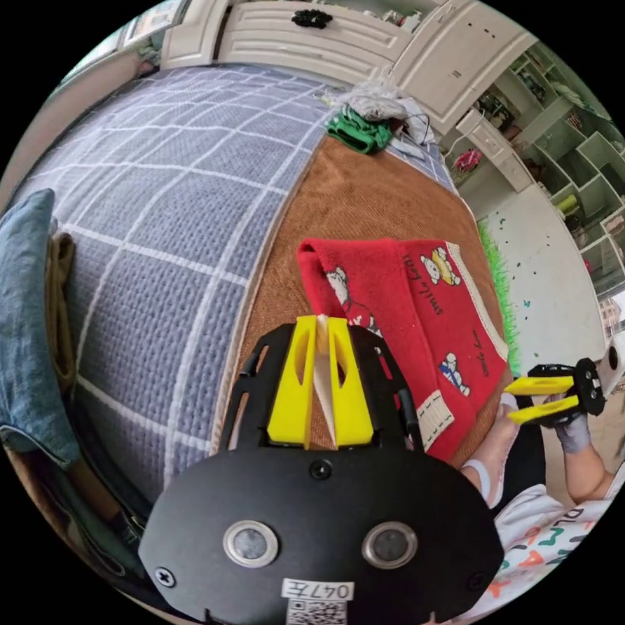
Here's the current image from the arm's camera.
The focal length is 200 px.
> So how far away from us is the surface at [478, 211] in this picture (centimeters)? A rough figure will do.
Around 213 centimeters.
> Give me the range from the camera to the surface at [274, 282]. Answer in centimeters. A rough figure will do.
42 centimeters, roughly.
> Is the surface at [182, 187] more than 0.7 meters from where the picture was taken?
No
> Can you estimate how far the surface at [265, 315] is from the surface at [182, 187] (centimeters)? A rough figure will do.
They're about 46 centimeters apart.
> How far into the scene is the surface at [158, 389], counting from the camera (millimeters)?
275 millimeters, roughly.
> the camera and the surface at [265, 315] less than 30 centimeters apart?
No
